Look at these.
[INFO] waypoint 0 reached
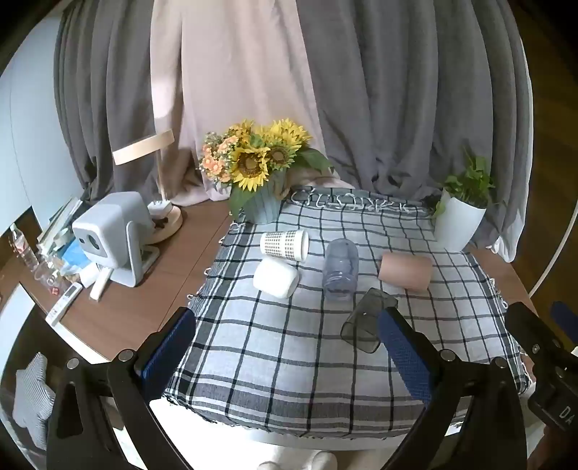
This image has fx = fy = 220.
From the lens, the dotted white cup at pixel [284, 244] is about 454 mm away.
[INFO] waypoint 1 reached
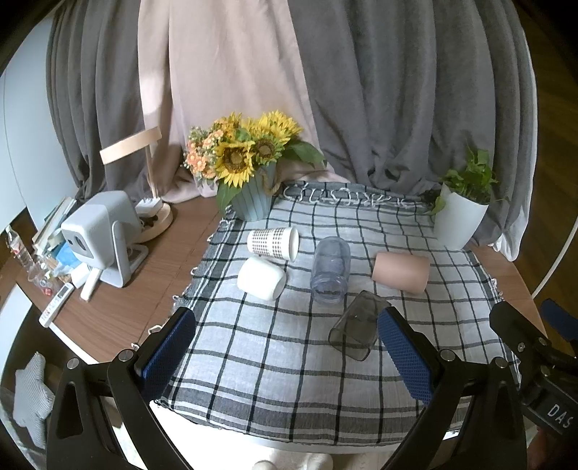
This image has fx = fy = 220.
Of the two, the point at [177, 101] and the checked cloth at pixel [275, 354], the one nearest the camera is the checked cloth at pixel [275, 354].
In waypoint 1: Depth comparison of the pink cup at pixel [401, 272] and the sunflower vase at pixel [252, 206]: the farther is the sunflower vase.
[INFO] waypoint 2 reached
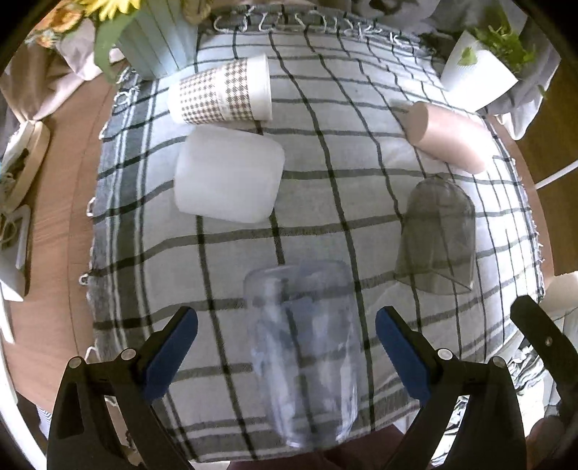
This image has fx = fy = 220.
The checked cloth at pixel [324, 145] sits 202 mm from the camera.
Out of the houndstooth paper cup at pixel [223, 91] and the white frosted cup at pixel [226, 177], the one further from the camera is the houndstooth paper cup.
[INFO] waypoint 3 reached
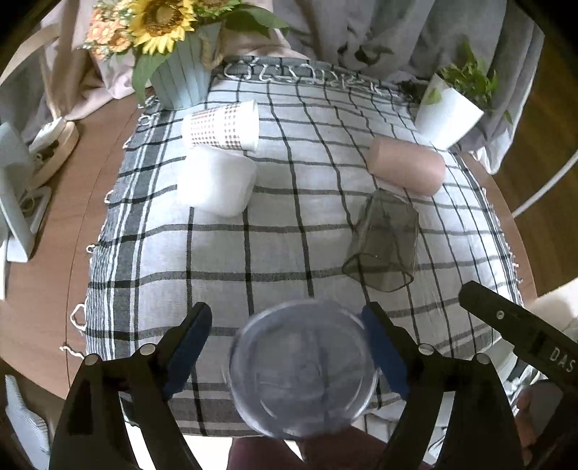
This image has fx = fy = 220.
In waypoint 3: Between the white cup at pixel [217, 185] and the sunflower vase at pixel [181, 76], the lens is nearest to the white cup.
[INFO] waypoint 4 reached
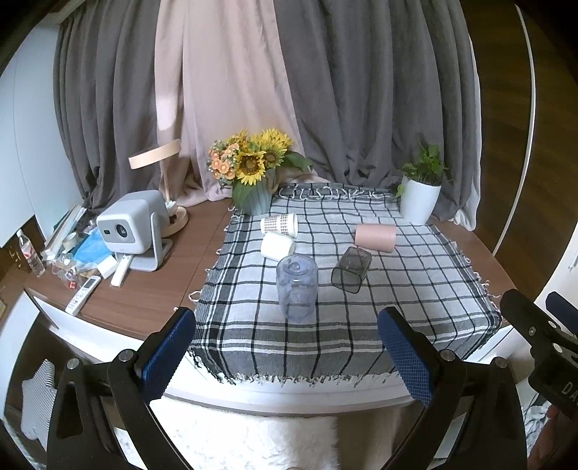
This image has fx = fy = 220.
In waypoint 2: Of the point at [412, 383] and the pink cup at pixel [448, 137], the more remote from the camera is the pink cup at pixel [448, 137].
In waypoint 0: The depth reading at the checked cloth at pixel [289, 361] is 308 mm.
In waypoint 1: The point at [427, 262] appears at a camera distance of 342 mm.
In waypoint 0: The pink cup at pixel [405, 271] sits 382 mm from the camera.
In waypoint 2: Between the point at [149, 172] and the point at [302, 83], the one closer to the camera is the point at [149, 172].
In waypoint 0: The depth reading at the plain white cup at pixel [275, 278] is 378 mm.
